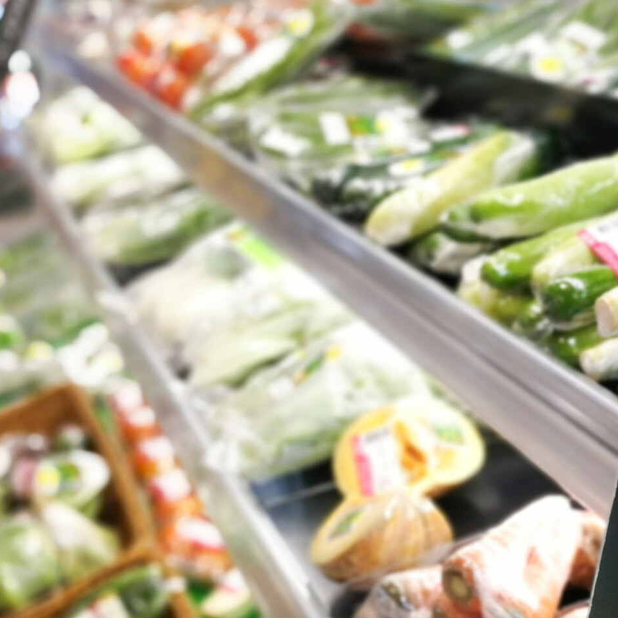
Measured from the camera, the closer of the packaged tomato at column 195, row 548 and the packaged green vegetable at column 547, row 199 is the packaged green vegetable.
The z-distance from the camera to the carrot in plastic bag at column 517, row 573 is 1.03 metres.
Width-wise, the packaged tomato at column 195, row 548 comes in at 0.10 metres.
